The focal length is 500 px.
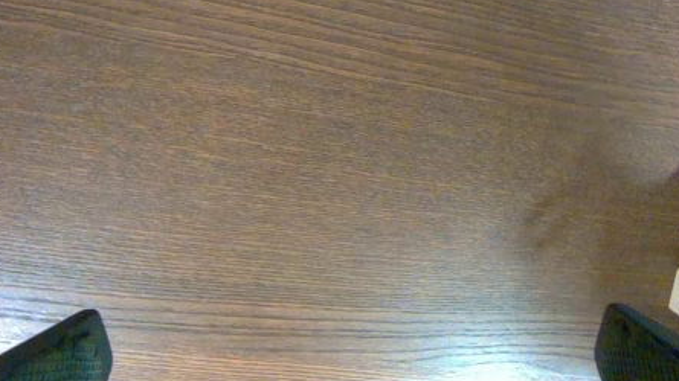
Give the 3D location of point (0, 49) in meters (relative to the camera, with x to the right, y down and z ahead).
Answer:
(-0.177, -0.074, 0.260)

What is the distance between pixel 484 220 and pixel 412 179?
2.07 inches

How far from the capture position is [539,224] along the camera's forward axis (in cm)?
30.5

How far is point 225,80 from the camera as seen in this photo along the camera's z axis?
0.891 feet

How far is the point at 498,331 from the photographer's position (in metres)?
0.318

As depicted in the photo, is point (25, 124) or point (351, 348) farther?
point (351, 348)

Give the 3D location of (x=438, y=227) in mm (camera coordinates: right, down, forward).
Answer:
(60, 22, 300)

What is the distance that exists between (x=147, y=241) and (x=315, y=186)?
0.100 meters

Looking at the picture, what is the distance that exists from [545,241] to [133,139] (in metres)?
0.252

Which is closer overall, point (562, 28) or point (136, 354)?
point (562, 28)

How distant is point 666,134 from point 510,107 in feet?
0.342

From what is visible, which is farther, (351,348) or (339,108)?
(351,348)

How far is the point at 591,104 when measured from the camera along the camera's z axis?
0.290 meters

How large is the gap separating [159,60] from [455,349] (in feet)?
0.813

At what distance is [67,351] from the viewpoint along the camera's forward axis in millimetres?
85

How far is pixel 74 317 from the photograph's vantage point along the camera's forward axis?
90mm

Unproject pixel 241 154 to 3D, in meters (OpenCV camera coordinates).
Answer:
(-0.055, -0.020, 0.281)

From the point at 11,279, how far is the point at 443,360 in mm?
259

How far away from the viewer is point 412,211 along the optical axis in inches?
11.66

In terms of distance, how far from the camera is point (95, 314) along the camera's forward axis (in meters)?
0.095

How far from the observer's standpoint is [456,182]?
29.5cm
